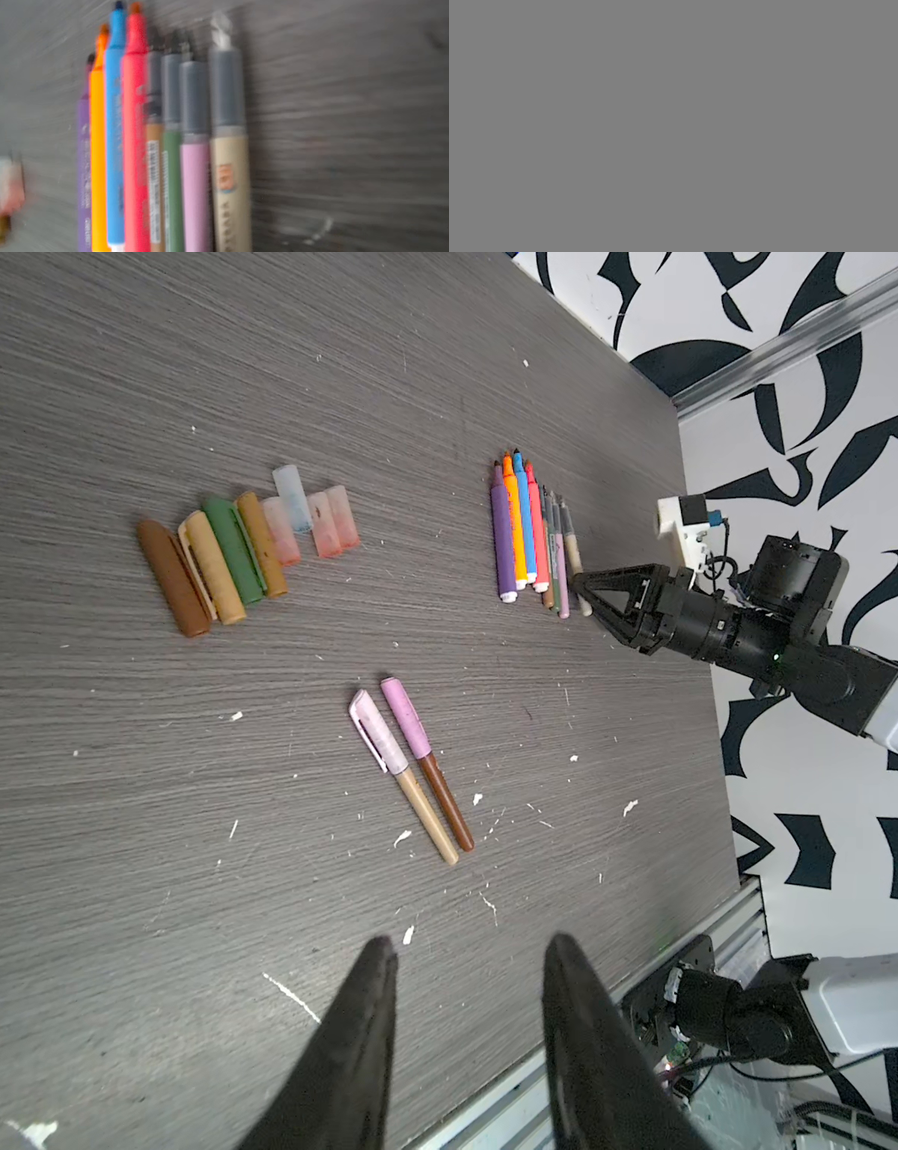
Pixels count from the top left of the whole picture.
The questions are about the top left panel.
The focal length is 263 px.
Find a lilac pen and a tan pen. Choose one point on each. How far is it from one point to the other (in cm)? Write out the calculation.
Lilac pen: pixel (196, 200), depth ≈ 10.2 cm
Tan pen: pixel (230, 196), depth ≈ 8.8 cm
Gap across the image ≈ 1.4 cm
Depth gap = 10.2 − 8.8 = 1.4 cm
Total distance = √(gap across the image² + depth gap²) = √(1.4² + 1.4²) = 2.0 cm
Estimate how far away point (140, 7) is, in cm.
13.1
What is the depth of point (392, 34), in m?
0.072
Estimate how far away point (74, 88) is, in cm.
19.1
